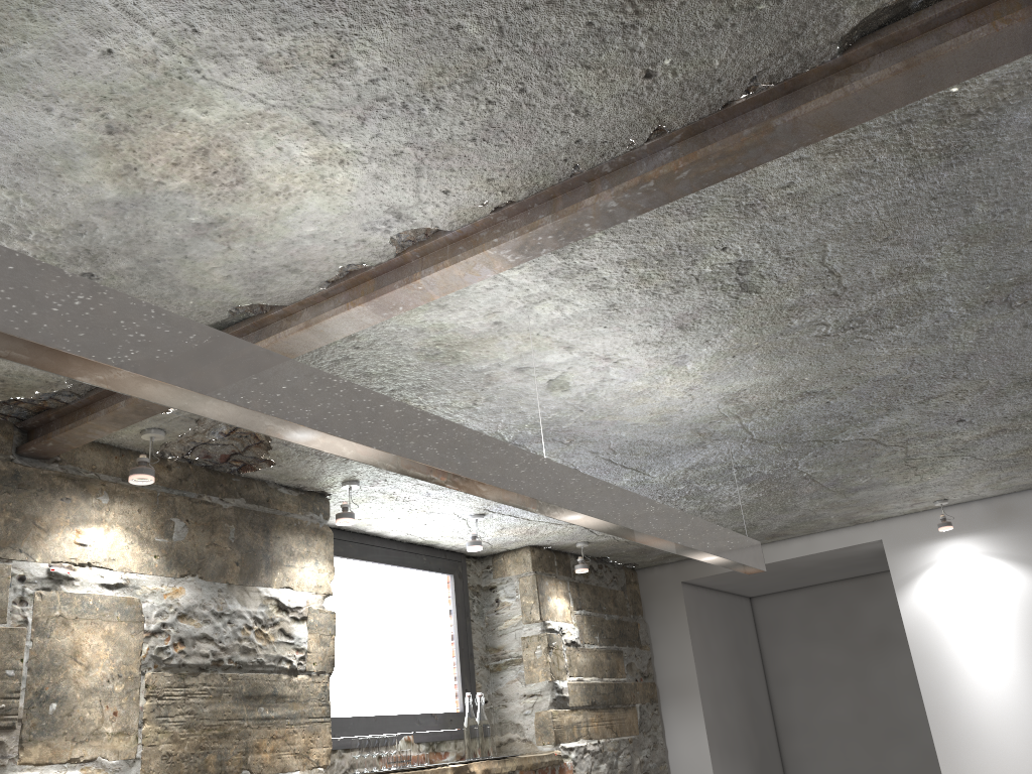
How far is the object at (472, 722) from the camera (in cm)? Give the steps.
Edge pixels: (470, 692), (473, 759)
Real size ≈ 31.4 cm
Size in pixels = √((473 - 470)² + (759 - 692)²) = 67 px
Focal length ≈ 890 px
Depth = focal length · real size / size in pixels = 890 · 31.4 / 67 = 417.1 cm
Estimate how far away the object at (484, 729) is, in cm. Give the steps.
Edge pixels: (481, 692), (487, 758)
Real size ≈ 31.5 cm
Size in pixels = √((487 - 481)² + (758 - 692)²) = 66 px
Depth = focal length · real size / size in pixels = 890 · 31.5 / 66 = 424.8 cm
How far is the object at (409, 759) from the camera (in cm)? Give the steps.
Edge pixels: (388, 760), (428, 754)
Real size ≈ 17.6 cm
Size in pixels = √((428 - 388)² + (760 - 754)²) = 40 px
Depth = focal length · real size / size in pixels = 890 · 17.6 / 40 = 391.6 cm
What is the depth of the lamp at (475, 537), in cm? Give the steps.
Edge pixels: (476, 512), (474, 553)
Real size ≈ 19.3 cm
Size in pixels = √((476 - 474)² + (553 - 512)²) = 41 px
Depth = focal length · real size / size in pixels = 890 · 19.3 / 41 = 419.0 cm
